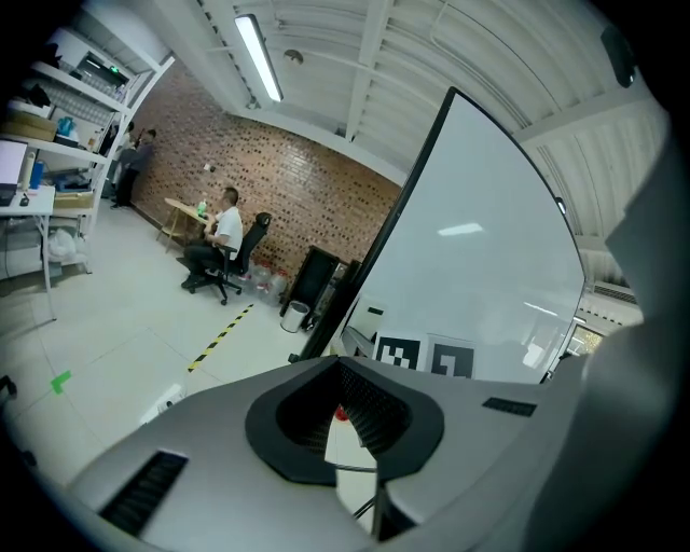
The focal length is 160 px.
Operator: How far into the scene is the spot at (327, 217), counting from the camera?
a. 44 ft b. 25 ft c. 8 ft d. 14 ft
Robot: c
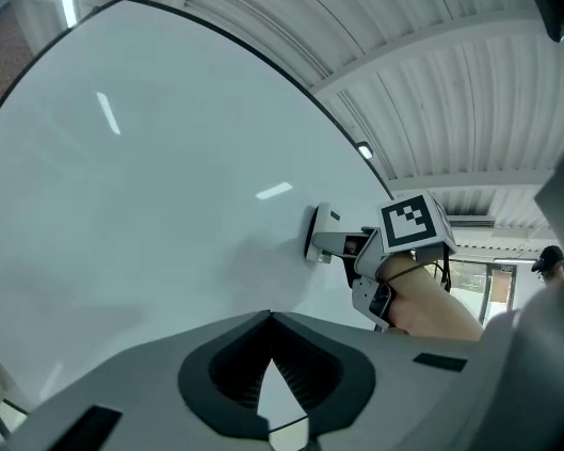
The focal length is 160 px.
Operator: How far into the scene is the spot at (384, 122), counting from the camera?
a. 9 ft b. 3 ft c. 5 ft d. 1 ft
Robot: c
